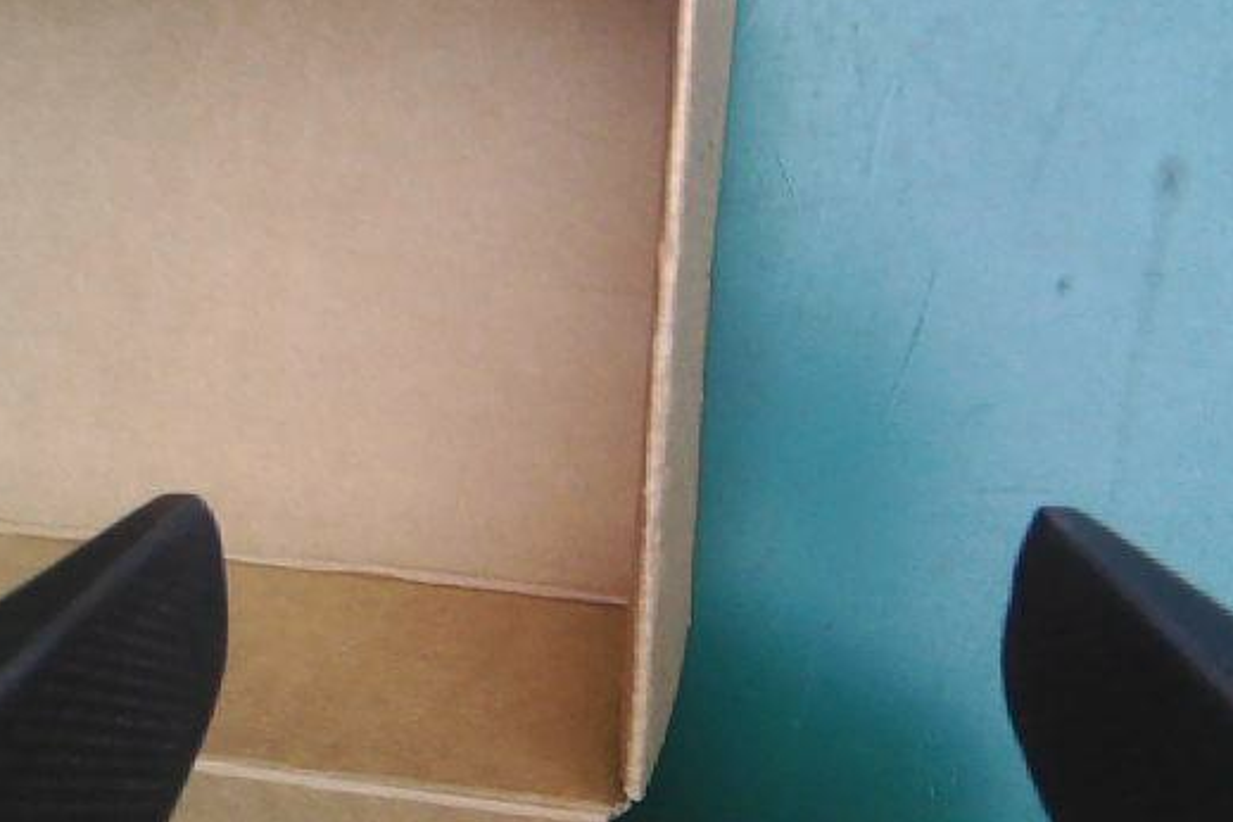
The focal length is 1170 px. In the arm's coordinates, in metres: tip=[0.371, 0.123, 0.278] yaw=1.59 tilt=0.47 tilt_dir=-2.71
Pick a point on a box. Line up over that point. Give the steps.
Box: pixel (288, 129)
Going straight down, the gripper lands at: (748, 446)
Gap right in the picture ≈ -0.130 m
Gap up in the picture ≈ 0.085 m
Picture right, in the arm's axes = (cos(yaw), sin(yaw)) = (cos(1.59), sin(1.59)) = (-0.019, 1.000)
Picture up, in the arm's axes = (-sin(yaw), cos(yaw)) = (-1.000, -0.019)
Move = gap right × picture right + gap up × picture up = -0.130 × (-0.019, 1.000) + 0.085 × (-1.000, -0.019) = (-0.083, -0.132) m
Target = tip + move = (0.371, 0.123) + (-0.083, -0.132) = (0.288, -0.009) m
Distance to move = √((-0.083)² + (-0.132)²) = 0.156 m
Lined up before the move (within 0.02 m)? 0.156 ≥ 0.02, so no
